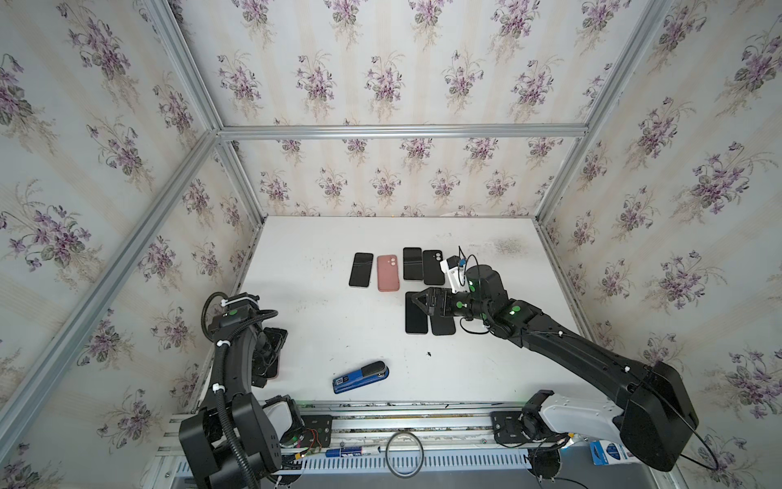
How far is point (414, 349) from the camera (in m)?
0.89
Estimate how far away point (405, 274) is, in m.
1.06
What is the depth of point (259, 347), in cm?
65.1
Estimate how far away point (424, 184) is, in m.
1.20
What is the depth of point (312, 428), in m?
0.73
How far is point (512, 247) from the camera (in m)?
1.15
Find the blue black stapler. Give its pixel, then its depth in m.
(377, 370), 0.792 m
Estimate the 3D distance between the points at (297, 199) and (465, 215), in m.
0.71
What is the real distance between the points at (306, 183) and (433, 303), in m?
0.75
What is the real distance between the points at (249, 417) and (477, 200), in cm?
109.0
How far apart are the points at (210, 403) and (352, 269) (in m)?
0.67
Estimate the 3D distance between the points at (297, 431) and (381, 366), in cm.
24.1
